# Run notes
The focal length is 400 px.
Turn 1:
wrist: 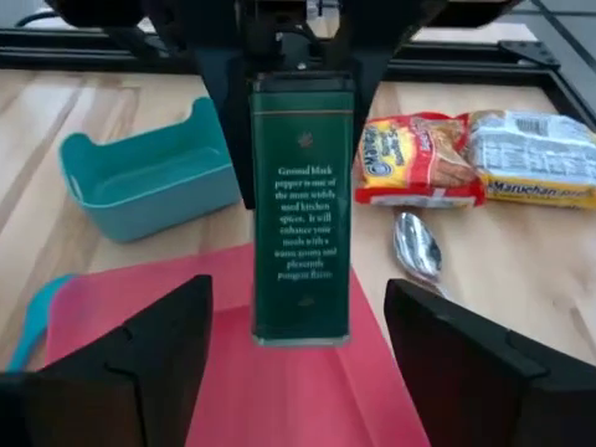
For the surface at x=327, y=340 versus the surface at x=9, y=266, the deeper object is the surface at x=9, y=266.
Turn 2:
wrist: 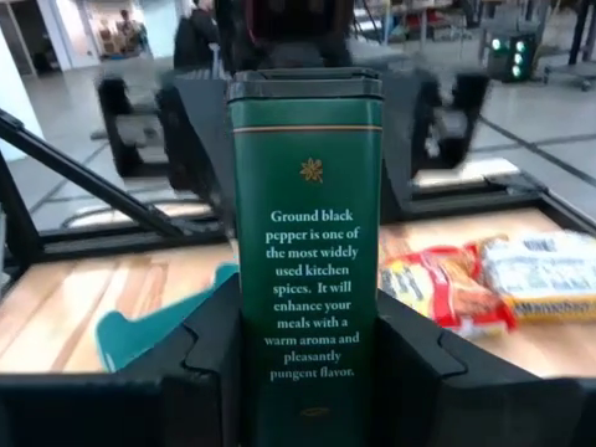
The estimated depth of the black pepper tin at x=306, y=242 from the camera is 7.9cm.
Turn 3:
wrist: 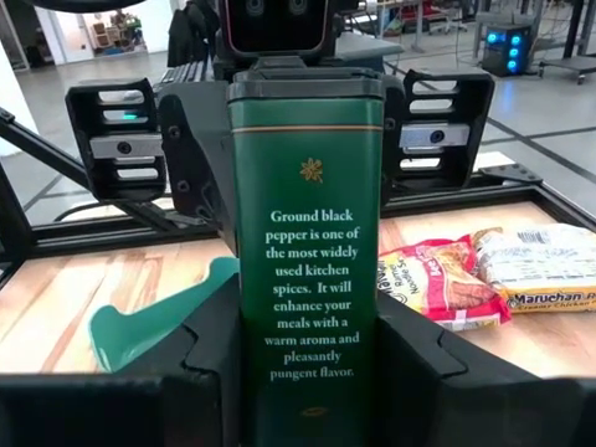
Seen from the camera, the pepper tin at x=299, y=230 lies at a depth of 7.5cm.
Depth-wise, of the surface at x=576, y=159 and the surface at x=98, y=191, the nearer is the surface at x=98, y=191.
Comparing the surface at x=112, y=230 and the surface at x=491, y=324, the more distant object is the surface at x=112, y=230.
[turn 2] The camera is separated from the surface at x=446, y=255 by 44.4cm.
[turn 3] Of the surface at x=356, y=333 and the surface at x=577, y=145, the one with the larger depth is the surface at x=577, y=145.
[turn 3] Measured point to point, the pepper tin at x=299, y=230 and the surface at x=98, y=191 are 14.9cm apart.
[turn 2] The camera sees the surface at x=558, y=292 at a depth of 37.9cm.
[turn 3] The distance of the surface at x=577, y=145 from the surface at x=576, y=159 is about 24.9cm.
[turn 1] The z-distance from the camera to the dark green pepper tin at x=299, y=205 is 12.1cm.
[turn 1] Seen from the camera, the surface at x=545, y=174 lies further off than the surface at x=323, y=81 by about 26.2cm.
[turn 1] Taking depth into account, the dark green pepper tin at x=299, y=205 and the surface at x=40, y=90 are 50.2cm apart.
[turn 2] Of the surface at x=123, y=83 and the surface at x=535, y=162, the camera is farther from the surface at x=535, y=162.
